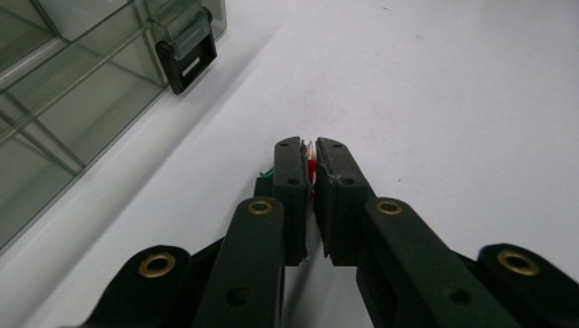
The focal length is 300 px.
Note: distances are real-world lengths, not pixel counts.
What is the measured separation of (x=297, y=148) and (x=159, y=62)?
64 millimetres

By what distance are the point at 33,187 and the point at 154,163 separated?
35mm

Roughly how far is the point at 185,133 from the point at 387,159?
81mm

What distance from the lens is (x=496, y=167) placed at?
12.2cm

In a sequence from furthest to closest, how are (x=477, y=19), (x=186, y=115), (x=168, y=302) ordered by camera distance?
(x=477, y=19)
(x=186, y=115)
(x=168, y=302)

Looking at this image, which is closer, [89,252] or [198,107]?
[89,252]

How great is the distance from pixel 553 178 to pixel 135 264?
0.155 meters

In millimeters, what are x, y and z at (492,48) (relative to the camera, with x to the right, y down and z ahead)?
(114, -64, 163)

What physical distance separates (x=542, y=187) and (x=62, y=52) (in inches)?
6.79

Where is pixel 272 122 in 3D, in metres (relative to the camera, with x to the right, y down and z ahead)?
(-0.006, -0.017, 0.122)

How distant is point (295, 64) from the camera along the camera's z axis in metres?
0.141

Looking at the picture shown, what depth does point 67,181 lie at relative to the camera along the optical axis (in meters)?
0.100

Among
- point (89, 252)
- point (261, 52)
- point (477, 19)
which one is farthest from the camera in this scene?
point (477, 19)

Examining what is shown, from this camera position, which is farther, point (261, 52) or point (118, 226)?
point (261, 52)

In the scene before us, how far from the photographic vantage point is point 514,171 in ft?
0.399

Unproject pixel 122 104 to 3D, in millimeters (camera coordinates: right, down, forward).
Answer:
(-60, -21, 107)

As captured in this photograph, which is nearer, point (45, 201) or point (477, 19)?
point (45, 201)

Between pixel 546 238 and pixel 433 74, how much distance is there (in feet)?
0.279

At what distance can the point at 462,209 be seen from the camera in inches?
4.34

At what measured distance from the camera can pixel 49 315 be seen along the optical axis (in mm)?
81

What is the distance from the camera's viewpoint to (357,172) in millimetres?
80

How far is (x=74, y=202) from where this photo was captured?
3.83 inches

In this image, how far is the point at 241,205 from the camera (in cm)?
7.0
